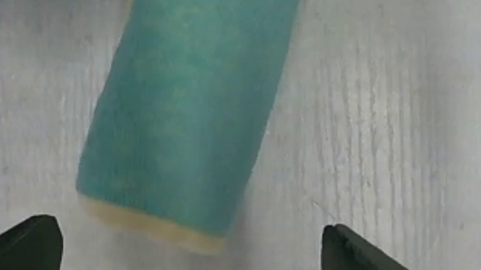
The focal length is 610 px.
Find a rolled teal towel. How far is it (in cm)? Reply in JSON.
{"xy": [204, 51], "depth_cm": 17.4}
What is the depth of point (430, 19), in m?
0.223
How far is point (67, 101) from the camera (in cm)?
22.8
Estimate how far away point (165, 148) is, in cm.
17.5
